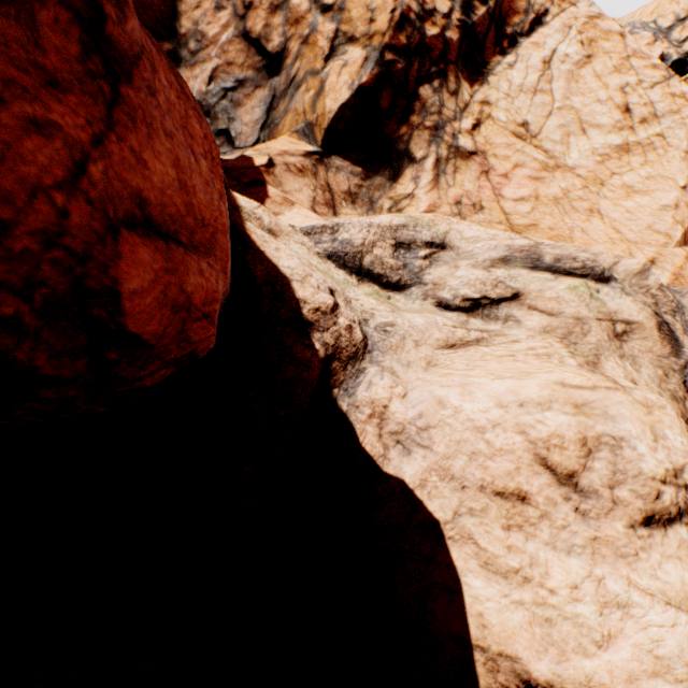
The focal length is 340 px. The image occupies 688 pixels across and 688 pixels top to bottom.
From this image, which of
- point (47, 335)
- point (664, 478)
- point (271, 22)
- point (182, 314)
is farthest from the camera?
point (271, 22)

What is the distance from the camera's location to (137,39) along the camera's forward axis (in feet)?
8.03

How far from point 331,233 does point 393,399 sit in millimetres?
3254

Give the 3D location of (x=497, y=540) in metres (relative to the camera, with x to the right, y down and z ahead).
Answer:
(1.45, 1.86, 3.26)

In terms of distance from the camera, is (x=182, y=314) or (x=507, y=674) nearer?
(x=182, y=314)

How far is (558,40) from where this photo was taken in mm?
14398

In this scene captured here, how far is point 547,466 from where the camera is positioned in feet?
10.6

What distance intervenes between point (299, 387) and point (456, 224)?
13.7ft

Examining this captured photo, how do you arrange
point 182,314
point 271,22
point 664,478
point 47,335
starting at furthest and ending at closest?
1. point 271,22
2. point 664,478
3. point 182,314
4. point 47,335

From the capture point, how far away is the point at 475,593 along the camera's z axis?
10.6 feet

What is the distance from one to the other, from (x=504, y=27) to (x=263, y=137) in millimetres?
10953

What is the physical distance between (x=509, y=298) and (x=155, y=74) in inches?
186

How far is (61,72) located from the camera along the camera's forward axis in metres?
1.87

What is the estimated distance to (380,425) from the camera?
435cm

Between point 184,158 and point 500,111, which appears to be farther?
point 500,111

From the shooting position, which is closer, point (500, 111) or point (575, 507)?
point (575, 507)

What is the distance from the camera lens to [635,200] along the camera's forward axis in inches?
472

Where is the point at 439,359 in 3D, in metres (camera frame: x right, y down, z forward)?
(1.30, 0.21, 4.70)

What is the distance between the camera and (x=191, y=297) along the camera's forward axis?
106 inches

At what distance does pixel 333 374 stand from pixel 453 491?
2.05 meters

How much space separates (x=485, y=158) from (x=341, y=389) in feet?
36.9

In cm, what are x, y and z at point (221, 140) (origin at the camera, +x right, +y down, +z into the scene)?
(-490, -817, 1380)

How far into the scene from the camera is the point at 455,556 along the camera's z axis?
342 cm
